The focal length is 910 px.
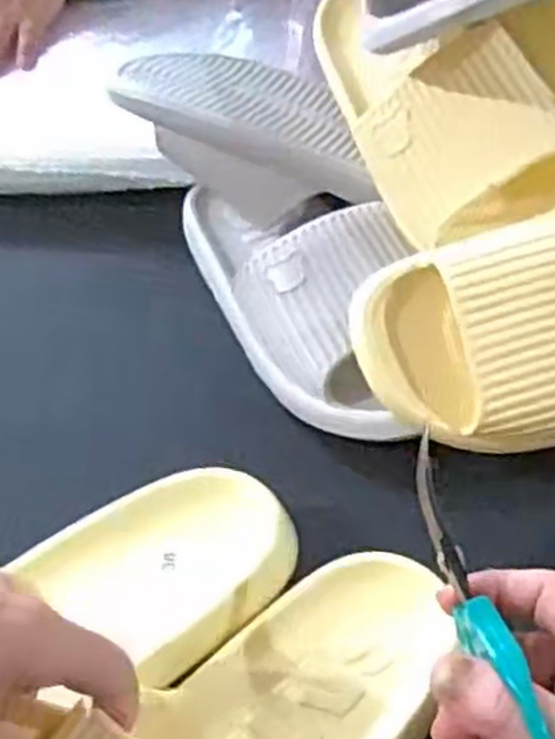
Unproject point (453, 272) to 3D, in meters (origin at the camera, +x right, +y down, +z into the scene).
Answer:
(0.082, -0.045, 0.420)

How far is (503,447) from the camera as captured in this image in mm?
430

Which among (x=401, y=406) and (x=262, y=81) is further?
(x=262, y=81)

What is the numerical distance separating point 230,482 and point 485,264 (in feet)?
0.507

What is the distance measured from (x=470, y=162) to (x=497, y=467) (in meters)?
0.160

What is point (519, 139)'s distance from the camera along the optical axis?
1.540 feet

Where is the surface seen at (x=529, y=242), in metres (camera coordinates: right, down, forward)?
(0.114, -0.058, 0.411)

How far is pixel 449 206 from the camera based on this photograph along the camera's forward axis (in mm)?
487

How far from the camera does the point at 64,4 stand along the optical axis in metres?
0.919

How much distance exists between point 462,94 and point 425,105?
0.021 m

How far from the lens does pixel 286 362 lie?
0.511 m

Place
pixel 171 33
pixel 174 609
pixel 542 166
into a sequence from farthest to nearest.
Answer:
1. pixel 171 33
2. pixel 542 166
3. pixel 174 609

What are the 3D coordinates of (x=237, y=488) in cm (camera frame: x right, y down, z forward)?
(-1.8, 5.6, 42.5)

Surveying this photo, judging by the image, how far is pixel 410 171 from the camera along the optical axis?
0.496 m

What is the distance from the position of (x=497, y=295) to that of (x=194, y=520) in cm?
17.3

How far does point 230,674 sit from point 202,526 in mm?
74

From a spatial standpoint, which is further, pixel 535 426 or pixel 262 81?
pixel 262 81

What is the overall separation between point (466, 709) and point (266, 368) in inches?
10.88

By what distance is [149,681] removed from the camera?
0.369 metres

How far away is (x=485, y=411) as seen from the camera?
1.378ft

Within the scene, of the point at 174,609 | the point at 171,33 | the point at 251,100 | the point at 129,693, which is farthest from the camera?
the point at 171,33

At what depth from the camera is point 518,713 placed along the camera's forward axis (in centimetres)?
27.1

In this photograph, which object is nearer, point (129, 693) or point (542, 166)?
point (129, 693)
